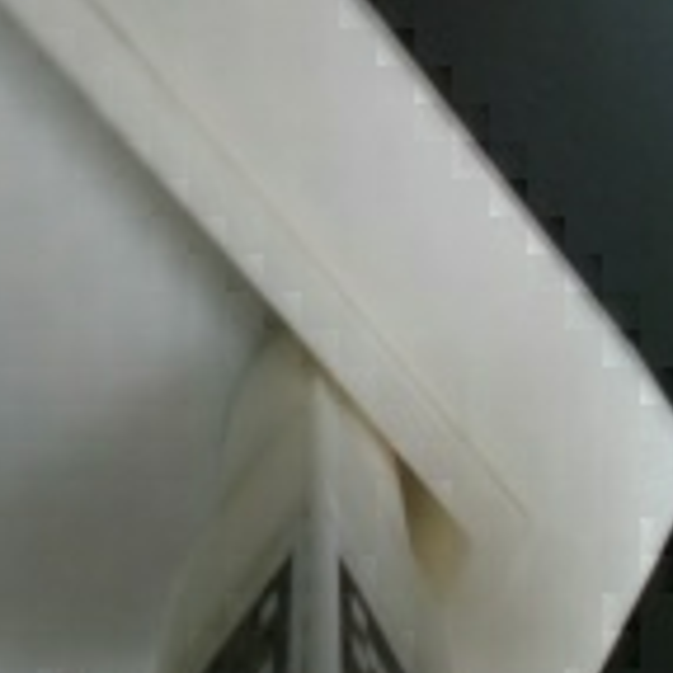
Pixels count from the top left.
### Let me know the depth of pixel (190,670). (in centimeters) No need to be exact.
8 cm

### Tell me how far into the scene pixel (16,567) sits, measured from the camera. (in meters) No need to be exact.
0.14 m

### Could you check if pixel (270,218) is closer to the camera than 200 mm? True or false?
true

